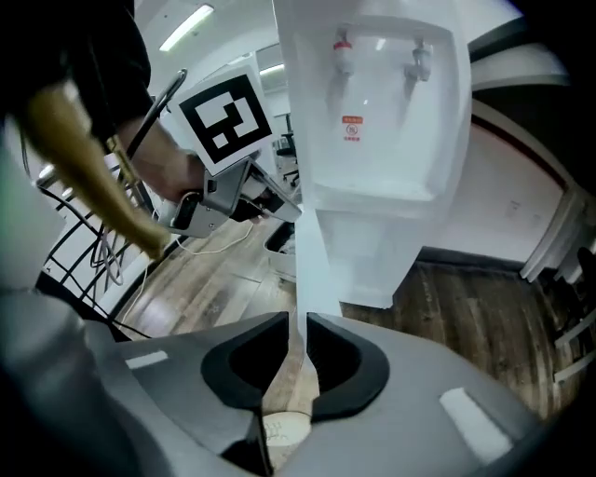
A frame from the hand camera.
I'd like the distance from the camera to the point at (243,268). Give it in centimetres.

69.4 centimetres.

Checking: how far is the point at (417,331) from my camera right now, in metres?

0.360 metres.

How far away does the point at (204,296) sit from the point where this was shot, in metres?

0.572 metres.

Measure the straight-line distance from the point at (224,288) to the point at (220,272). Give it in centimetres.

11.9 centimetres.

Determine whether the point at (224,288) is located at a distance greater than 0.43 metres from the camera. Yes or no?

Yes.

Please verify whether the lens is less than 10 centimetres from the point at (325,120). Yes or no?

No.

